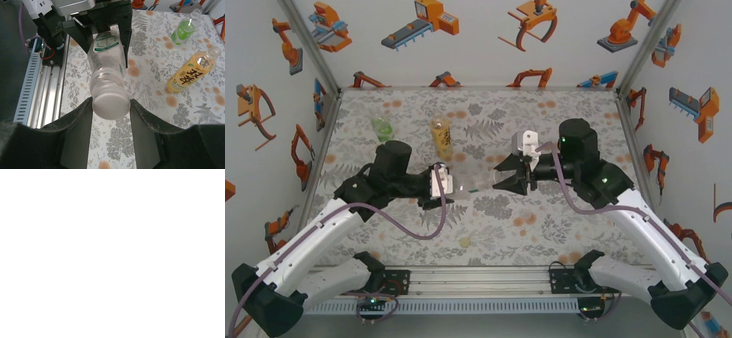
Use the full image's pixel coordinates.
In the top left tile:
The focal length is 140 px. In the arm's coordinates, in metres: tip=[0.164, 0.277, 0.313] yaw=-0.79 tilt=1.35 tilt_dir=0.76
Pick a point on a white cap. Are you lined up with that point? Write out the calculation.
White cap: at (109, 106)
Where the gripper would land if lowered vertically: (111, 101)
Offset right in the picture ≈ -0.002 m
Offset up in the picture ≈ -0.008 m
Picture right, in the arm's axes = (cos(yaw), sin(yaw)) = (cos(-0.79), sin(-0.79)) = (0.704, -0.710)
Picture up, in the arm's axes = (-sin(yaw), cos(yaw)) = (0.710, 0.704)
Move = offset right × picture right + offset up × picture up = -0.002 × (0.704, -0.710) + (-0.008) × (0.710, 0.704) = (-0.007, -0.004) m
Target = tip + move = (0.164, 0.277) + (-0.007, -0.004) = (0.157, 0.273) m
Distance to move = √((-0.007)² + (-0.004)²) = 0.008 m
Lined up (within 0.02 m)? 0.008 < 0.02, so yes
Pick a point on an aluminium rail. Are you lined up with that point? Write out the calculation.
Aluminium rail: at (39, 88)
Where the gripper would land if lowered vertically: (111, 101)
Offset right in the picture ≈ -0.213 m
Offset up in the picture ≈ 0.146 m
Picture right, in the arm's axes = (cos(yaw), sin(yaw)) = (cos(-0.79), sin(-0.79)) = (0.704, -0.710)
Picture up, in the arm's axes = (-sin(yaw), cos(yaw)) = (0.710, 0.704)
Move = offset right × picture right + offset up × picture up = -0.213 × (0.704, -0.710) + 0.146 × (0.710, 0.704) = (-0.046, 0.254) m
Target = tip + move = (0.164, 0.277) + (-0.046, 0.254) = (0.118, 0.531) m
Distance to move = √((-0.046)² + 0.254²) = 0.258 m
Lined up (within 0.02 m)? 0.258 ≥ 0.02, so no
